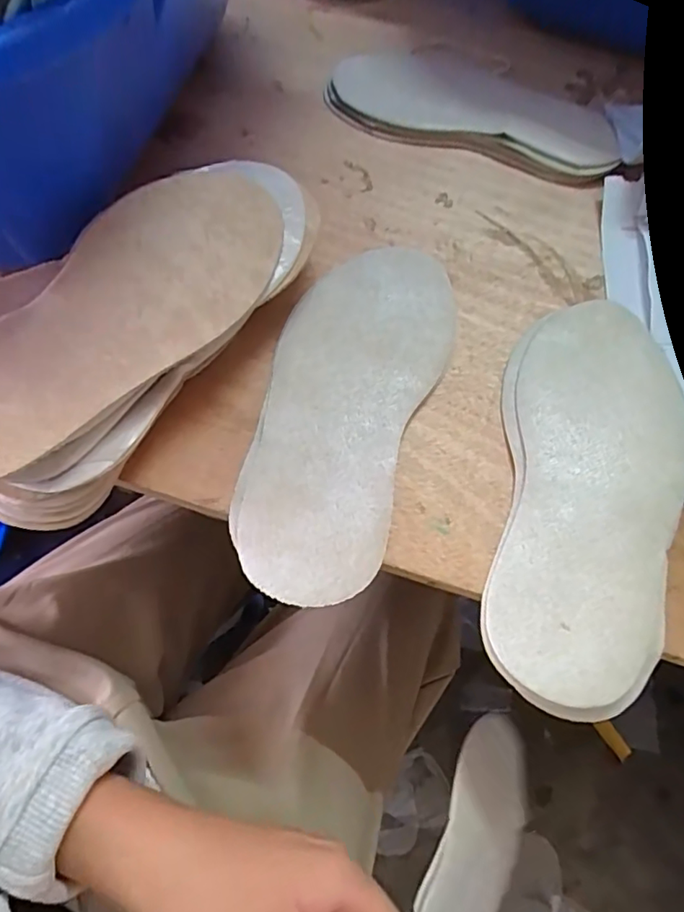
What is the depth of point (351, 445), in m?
0.331
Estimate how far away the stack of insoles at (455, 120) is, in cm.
45.9
